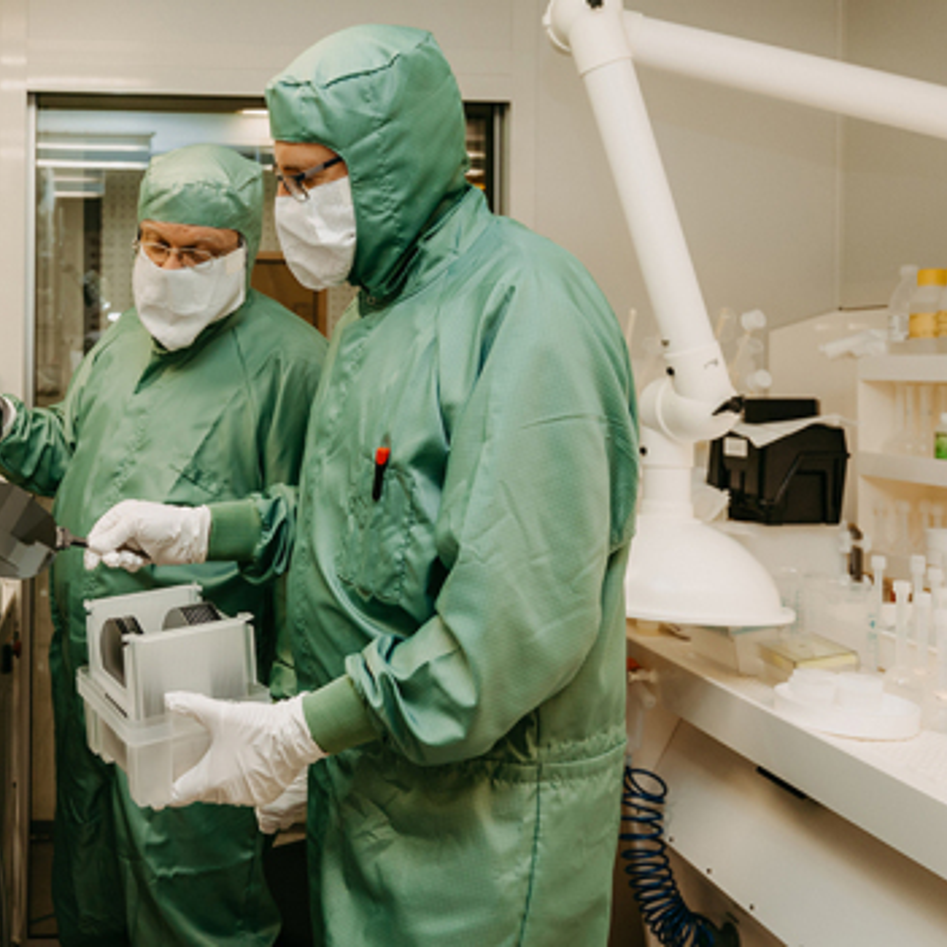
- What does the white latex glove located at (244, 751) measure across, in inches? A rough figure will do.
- 4 in or so.
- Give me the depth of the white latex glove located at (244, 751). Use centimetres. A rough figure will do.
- 127 cm, roughly.
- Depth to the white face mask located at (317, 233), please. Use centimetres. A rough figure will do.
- Roughly 142 cm.
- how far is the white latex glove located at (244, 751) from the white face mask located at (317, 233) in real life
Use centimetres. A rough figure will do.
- Looks like 59 cm.
